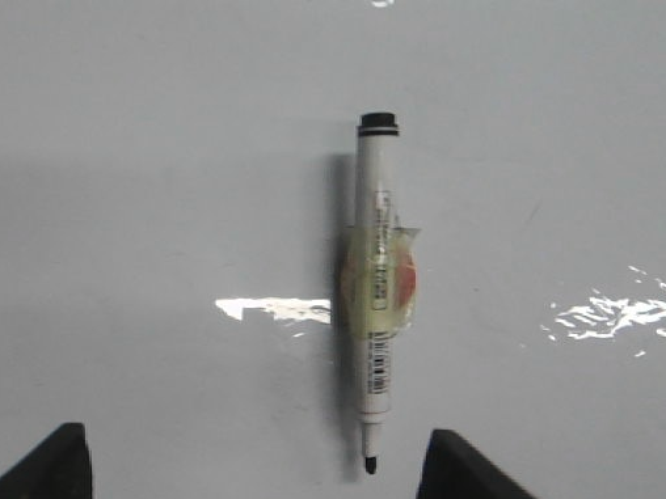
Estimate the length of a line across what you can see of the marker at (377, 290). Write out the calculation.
Real size: about 13.6 cm
Opposite edges: (373, 472), (382, 113)
Size in the image = sqrt((382 - 373)^2 + (472 - 113)^2) = 359 px
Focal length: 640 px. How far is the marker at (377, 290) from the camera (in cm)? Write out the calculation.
Depth = focal length * real size / size in the image = 640 * 13.6 / 359 = 24.2 cm
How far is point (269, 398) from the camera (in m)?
0.261
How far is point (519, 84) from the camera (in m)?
0.267
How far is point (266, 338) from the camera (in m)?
0.260
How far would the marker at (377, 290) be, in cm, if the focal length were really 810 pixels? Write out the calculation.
Depth = focal length * real size / size in the image = 810 * 13.6 / 359 = 30.7 cm
